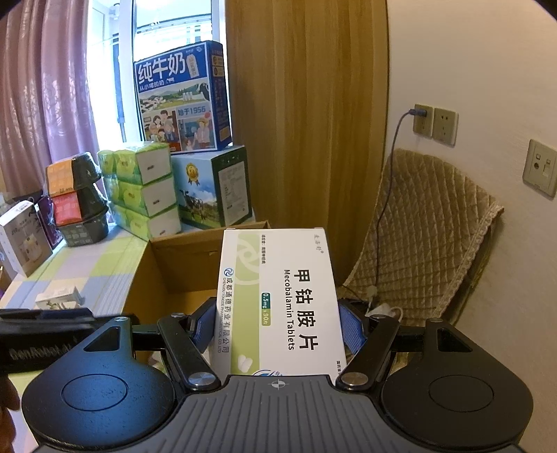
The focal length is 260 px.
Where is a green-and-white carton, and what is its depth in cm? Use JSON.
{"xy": [277, 321], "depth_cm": 12.6}
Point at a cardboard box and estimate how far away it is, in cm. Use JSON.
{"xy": [211, 181], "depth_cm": 57.8}
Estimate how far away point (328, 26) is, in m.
0.559
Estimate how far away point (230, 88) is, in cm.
61.7
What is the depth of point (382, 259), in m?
0.779
